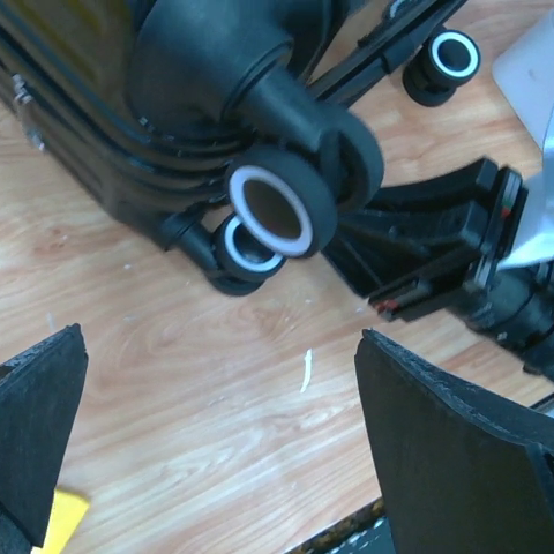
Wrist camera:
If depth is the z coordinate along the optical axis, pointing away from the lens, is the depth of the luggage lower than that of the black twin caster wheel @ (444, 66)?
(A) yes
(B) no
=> (A)
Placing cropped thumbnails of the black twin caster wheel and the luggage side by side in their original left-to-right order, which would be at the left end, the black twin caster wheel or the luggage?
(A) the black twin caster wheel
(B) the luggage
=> (B)
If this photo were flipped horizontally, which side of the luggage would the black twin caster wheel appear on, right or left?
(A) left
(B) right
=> (A)
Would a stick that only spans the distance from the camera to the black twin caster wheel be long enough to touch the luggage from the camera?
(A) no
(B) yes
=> (B)
